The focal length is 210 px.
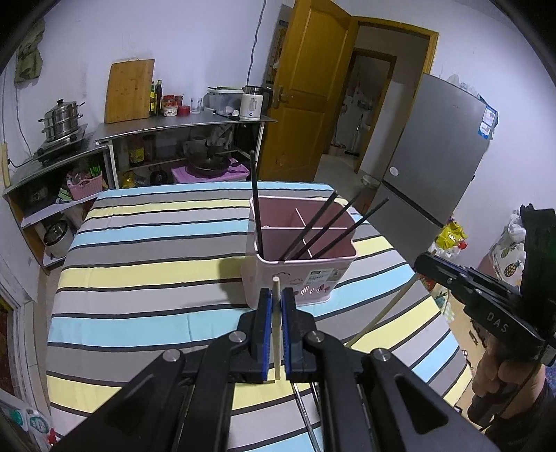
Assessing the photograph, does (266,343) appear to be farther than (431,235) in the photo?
No

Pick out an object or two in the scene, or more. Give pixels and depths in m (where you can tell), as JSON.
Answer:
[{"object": "pink utensil holder", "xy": [301, 259]}, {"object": "striped tablecloth", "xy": [145, 264], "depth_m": 0.320}, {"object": "pale wooden chopstick", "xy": [276, 330]}]

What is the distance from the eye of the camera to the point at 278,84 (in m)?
1.281

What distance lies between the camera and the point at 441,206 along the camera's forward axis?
92.4 centimetres

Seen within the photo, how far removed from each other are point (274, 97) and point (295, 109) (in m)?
0.256

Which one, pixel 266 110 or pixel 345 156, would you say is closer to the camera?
pixel 266 110

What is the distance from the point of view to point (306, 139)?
1.859 meters

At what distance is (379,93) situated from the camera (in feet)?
8.930

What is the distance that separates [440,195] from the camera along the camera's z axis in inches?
35.76

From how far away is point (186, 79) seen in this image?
112.9 centimetres

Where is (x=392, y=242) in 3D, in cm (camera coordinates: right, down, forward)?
(76.0, 2.5, 124.2)

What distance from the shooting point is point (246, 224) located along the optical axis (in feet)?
1.475

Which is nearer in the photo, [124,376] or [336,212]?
[124,376]

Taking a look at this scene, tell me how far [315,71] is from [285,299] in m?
1.923

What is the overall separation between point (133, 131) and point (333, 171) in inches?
100.84

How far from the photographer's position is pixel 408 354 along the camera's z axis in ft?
0.935

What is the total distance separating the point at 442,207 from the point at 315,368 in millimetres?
1277

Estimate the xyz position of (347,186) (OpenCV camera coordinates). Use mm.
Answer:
(920, -663, 2544)
